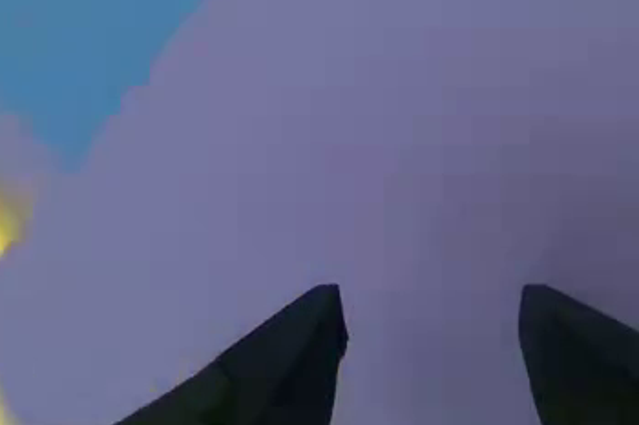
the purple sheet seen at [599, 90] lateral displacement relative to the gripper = Right: 3 centimeters
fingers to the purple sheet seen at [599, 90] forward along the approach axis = 2 centimeters
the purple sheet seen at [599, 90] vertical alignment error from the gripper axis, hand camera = Up: 4 centimeters
